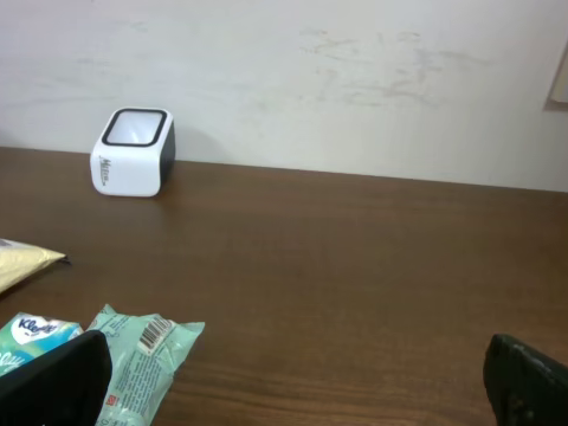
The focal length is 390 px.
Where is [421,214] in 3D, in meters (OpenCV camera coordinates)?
(0.191, 0.002, 0.525)

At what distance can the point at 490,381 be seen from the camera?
0.091 meters

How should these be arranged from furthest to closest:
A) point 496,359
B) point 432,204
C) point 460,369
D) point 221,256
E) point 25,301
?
1. point 432,204
2. point 221,256
3. point 25,301
4. point 460,369
5. point 496,359

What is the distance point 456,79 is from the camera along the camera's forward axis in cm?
54.4

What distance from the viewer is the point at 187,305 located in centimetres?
35.2

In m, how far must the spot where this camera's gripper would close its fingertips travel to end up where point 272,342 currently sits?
0.235

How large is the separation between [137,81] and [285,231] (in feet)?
1.120

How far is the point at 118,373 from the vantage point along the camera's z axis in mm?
240

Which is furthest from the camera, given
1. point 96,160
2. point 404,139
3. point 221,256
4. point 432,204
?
point 404,139

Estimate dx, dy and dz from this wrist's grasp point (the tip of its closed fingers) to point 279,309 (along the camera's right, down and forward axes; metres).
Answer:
(-0.006, 0.054, 0.258)

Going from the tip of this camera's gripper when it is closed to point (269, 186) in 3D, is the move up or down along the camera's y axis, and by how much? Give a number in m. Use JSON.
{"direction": "up", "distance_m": 0.075}

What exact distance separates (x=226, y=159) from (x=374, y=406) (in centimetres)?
46.5

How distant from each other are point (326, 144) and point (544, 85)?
1.072 ft

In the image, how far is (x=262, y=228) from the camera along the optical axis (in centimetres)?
47.4

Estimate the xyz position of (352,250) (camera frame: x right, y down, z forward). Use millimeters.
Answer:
(79, 43, 441)

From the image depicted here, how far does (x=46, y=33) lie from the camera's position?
57.2 centimetres

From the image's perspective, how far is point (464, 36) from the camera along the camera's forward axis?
0.515m

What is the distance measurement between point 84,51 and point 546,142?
716 millimetres

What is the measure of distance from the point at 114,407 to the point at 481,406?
248mm

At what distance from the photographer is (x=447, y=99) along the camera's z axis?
560 millimetres

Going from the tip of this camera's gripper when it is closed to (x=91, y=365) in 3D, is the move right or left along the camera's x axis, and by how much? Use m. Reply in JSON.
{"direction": "left", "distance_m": 0.047}

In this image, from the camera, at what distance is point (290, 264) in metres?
0.413

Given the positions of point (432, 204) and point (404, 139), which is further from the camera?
point (404, 139)

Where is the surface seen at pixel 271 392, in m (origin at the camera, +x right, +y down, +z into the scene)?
(-0.009, 0.130, 0.278)

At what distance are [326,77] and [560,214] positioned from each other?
1.309 feet

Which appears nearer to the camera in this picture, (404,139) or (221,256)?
(221,256)

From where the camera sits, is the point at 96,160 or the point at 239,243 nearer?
the point at 239,243
